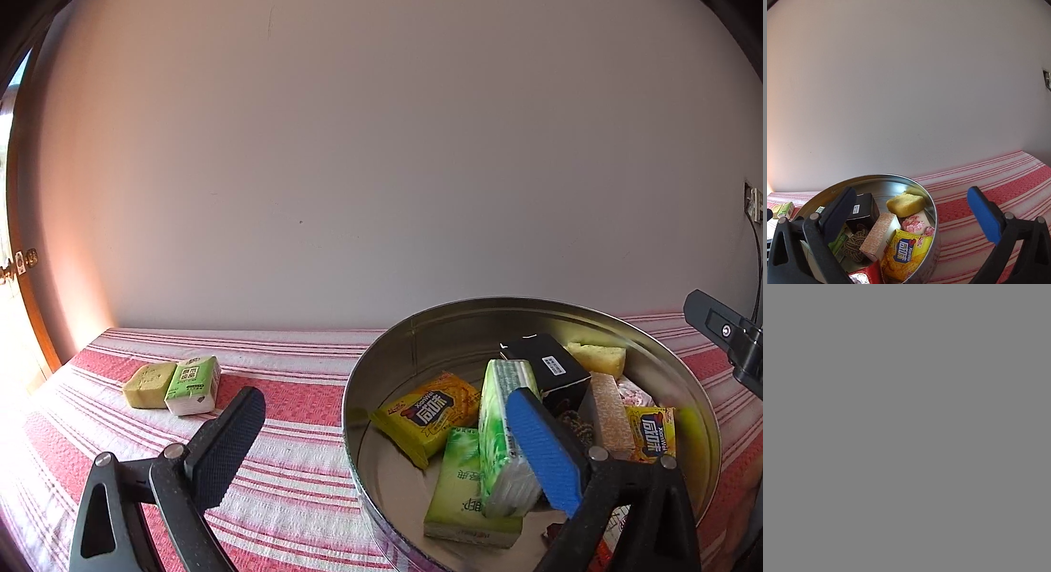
<question>How far is the pinkish box at (879, 233) from me, looking through this camera?</question>
<answer>Roughly 5.4 in</answer>
<question>What depth would a depth sensor at the camera report for the round metal tin at (879, 175)?</question>
<answer>Roughly 10.7 in</answer>
<question>Say the depth of pixel (963, 96).</question>
<answer>Roughly 11.8 in</answer>
<question>depth of pixel (920, 124)</question>
<answer>Roughly 12.6 in</answer>
<question>Compute the norm of the vector from the round metal tin at (879, 175) to the pinkish box at (879, 233).</question>
<answer>Roughly 5.6 in</answer>
<question>Estimate how far pixel (963, 96) lies from pixel (917, 244) in the physical scene.</question>
<answer>Roughly 12.5 in</answer>
<question>What depth would a depth sensor at the camera report for pixel (956, 63)?</question>
<answer>Roughly 10.8 in</answer>
<question>Which one's nearer, pixel (917, 244) or pixel (989, 89)?</question>
<answer>Pixel (917, 244)</answer>
